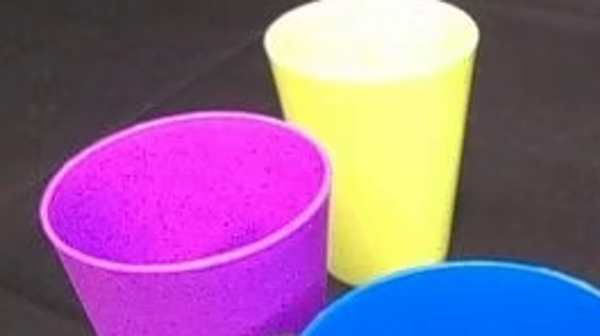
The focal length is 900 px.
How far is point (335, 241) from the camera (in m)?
0.282
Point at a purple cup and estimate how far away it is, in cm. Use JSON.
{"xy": [187, 219], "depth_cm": 24.0}
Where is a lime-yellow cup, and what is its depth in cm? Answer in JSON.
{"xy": [398, 144], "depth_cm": 25.4}
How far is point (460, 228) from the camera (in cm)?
32.1
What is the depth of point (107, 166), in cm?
21.9
